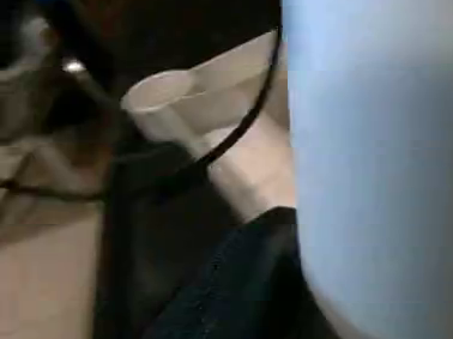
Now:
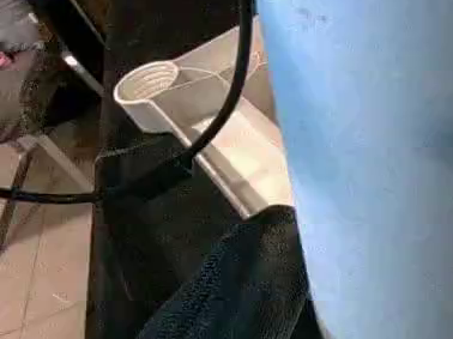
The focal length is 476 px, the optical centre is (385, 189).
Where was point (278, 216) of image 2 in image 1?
on the gripper
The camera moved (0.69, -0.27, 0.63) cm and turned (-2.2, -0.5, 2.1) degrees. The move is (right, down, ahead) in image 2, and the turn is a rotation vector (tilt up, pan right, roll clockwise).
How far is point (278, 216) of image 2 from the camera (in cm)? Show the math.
In image 1: it moves with the camera, so can't triangulate
Depth ≈ 9.3 cm
